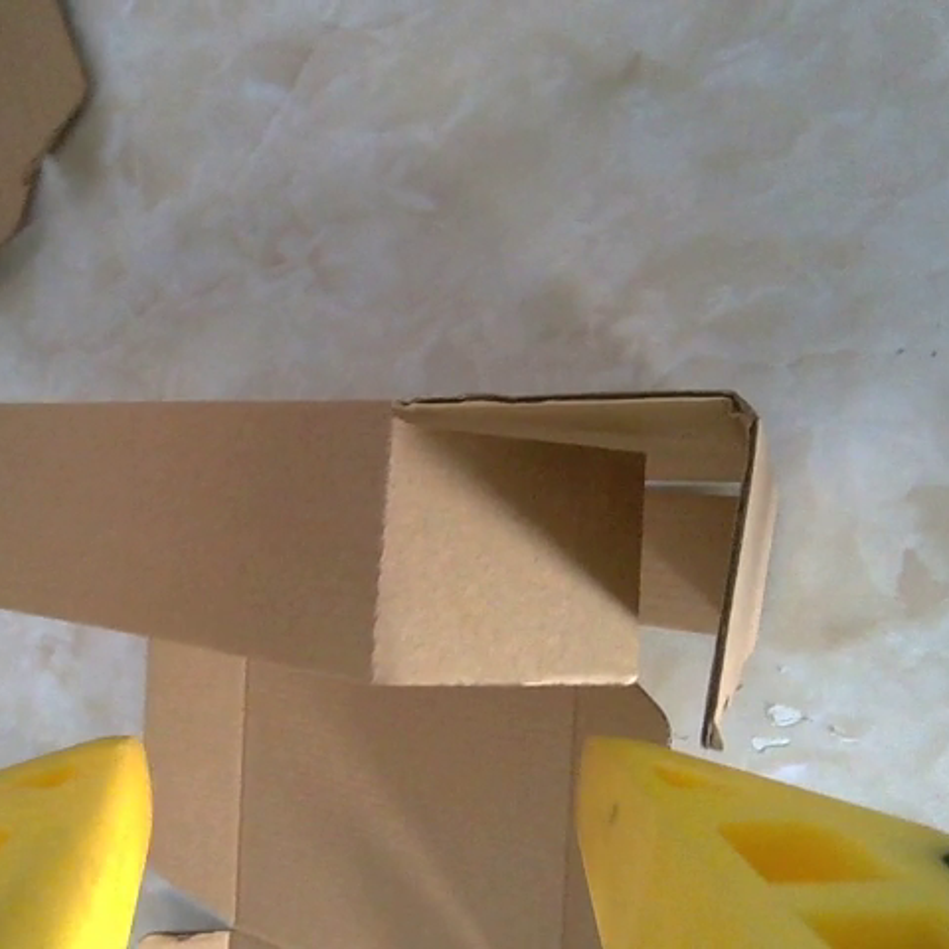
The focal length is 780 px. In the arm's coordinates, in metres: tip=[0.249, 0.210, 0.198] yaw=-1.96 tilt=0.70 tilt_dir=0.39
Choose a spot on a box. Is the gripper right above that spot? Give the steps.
Box: pixel (392, 602)
Where the gripper would land: (516, 686)
Error right in the picture ~ -0.015 m
Error up in the picture ~ 0.016 m
Picture right, in the arm's axes = (cos(yaw), sin(yaw)) = (cos(-1.96), sin(-1.96)) = (-0.379, -0.925)
Picture up, in the arm's axes = (-sin(yaw), cos(yaw)) = (0.925, -0.379)
Move = error right * picture right + error up * picture up = -0.015 * (-0.379, -0.925) + 0.016 * (0.925, -0.379) = (0.020, 0.008) m
Target = tip + move = (0.249, 0.210) + (0.020, 0.008) = (0.269, 0.218) m
Length of the move = sqrt(0.020**2 + 0.008**2) = 0.022 m
Lined up (within 0.02 m)? 0.022 >= 0.02, so no
